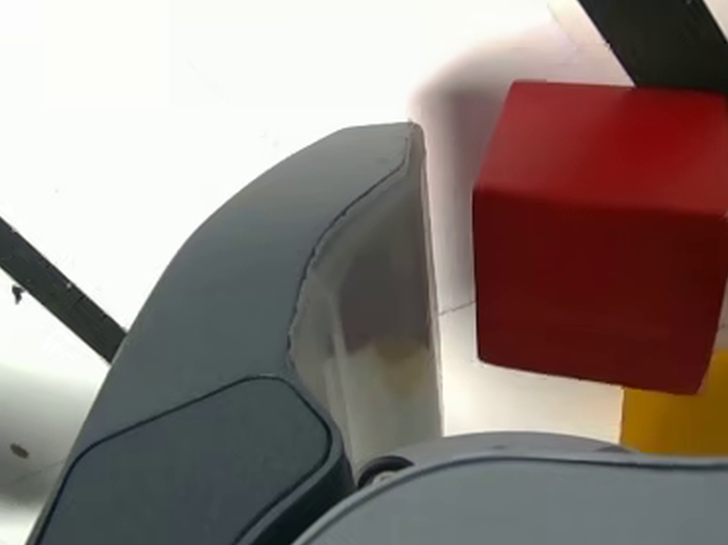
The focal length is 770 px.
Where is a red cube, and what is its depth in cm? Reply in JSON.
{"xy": [606, 195], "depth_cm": 11.8}
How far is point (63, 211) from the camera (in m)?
0.211
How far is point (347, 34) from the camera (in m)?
0.156
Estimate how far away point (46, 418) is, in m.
0.281
